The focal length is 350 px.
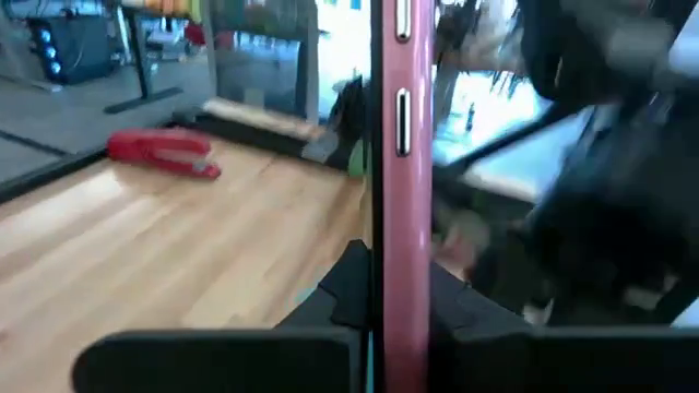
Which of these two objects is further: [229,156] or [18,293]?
[229,156]

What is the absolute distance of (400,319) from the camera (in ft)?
0.21

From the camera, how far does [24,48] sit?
9.886 ft

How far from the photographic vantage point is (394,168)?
0.216 feet

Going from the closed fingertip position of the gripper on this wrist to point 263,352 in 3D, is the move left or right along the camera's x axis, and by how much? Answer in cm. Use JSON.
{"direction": "left", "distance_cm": 1.9}

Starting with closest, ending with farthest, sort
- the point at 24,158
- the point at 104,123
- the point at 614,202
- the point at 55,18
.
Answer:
the point at 614,202 < the point at 24,158 < the point at 104,123 < the point at 55,18

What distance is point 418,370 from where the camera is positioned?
6.6 cm

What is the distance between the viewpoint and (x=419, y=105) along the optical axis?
0.216 feet

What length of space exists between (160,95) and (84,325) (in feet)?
11.36

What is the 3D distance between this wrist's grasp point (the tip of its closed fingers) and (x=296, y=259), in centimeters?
34.9

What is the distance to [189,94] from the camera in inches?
132.89

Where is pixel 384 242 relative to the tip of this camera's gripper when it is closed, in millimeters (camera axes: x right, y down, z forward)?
(-4, -11, -43)

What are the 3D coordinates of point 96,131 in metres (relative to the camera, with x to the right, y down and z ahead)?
(-1.811, -0.489, 2.472)

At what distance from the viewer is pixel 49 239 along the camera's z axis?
408 millimetres

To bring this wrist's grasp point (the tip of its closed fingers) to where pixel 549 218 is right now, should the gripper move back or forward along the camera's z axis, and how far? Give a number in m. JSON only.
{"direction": "forward", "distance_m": 0.079}

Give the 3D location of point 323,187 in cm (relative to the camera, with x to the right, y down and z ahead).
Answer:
(-4.9, -2.3, 60.1)

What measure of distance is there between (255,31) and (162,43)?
3222mm

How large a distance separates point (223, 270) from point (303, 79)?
1.19 m

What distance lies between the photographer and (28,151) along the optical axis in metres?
2.15

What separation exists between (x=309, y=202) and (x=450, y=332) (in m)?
0.50

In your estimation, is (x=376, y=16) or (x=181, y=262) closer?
(x=376, y=16)

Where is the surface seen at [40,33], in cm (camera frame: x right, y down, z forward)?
(-263.2, -141.3, 295.6)

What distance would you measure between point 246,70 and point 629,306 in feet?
5.08

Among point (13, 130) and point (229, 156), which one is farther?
point (13, 130)

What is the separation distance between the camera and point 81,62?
127.28 inches

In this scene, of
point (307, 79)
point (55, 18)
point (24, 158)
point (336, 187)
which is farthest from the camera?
point (55, 18)

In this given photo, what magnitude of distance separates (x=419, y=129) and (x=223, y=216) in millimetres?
471
